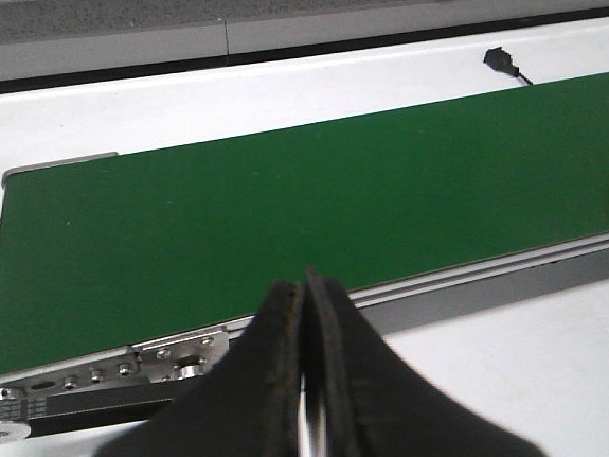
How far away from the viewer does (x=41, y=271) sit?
0.318 m

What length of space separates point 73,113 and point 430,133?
13.36 inches

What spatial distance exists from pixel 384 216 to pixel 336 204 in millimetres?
34

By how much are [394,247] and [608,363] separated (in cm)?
17.0

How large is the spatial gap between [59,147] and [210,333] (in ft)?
0.910

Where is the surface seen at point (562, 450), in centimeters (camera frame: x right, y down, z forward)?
(15.7, 13.4, 32.8)

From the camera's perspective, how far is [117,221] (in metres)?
0.342

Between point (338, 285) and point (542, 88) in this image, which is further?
point (542, 88)

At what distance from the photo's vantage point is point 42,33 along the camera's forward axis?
1.567 feet

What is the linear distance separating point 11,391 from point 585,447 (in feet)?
1.084

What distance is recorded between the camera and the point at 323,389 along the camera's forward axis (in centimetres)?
8.8

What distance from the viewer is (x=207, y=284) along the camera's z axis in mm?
315

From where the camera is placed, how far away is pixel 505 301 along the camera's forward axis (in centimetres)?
38.5

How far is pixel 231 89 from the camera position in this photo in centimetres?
52.9

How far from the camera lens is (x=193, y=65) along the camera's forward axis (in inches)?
21.61

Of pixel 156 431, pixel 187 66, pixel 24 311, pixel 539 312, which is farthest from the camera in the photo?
pixel 187 66

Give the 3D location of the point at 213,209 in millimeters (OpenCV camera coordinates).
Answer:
(-61, -13, 349)

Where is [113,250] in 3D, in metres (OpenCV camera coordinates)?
(-0.120, 0.014, 0.328)

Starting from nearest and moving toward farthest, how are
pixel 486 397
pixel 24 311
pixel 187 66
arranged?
pixel 24 311
pixel 486 397
pixel 187 66

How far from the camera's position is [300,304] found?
0.351 ft

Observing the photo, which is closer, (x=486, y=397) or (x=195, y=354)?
(x=195, y=354)

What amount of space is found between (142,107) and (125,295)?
0.261m

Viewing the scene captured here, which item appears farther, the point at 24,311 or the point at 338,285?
the point at 24,311
